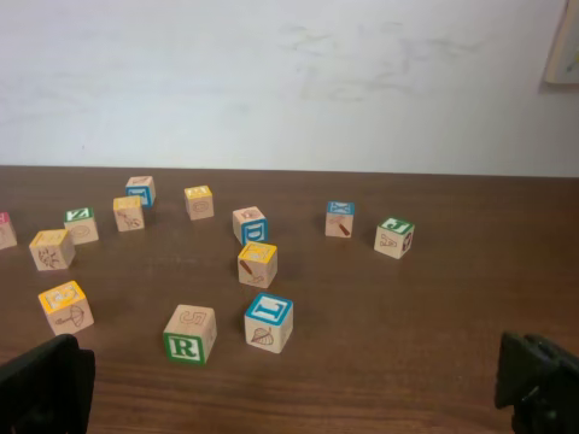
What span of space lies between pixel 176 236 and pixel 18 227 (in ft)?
0.664

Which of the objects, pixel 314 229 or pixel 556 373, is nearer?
pixel 556 373

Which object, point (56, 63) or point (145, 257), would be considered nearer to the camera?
point (145, 257)

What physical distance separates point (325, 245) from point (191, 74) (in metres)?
0.322

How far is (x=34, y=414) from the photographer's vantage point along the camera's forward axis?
0.243 ft

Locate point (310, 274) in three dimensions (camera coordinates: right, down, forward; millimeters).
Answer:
(21, 58, 400)

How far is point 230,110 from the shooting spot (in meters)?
0.585

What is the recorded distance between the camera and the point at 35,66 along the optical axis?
558 millimetres

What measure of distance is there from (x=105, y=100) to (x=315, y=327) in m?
0.474

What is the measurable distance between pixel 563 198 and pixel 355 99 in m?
0.325

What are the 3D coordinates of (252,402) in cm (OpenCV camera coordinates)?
(-2.6, 12.9, 27.2)

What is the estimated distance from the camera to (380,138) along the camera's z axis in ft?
1.977

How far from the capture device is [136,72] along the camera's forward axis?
22.05 inches

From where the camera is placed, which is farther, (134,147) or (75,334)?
(134,147)

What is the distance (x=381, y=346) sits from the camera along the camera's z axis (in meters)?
0.319

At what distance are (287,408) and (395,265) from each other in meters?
0.200

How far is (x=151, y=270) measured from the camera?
39.8cm

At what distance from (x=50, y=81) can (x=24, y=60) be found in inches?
1.65

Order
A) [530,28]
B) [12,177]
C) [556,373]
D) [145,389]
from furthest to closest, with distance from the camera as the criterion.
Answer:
[12,177] > [530,28] > [145,389] > [556,373]

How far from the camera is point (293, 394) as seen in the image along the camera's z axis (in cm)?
27.8

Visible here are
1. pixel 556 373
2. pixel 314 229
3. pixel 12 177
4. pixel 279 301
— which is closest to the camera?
pixel 556 373

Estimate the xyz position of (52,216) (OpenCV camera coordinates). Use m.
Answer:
(-0.307, -0.001, 0.491)

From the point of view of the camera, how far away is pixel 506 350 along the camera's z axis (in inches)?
3.56
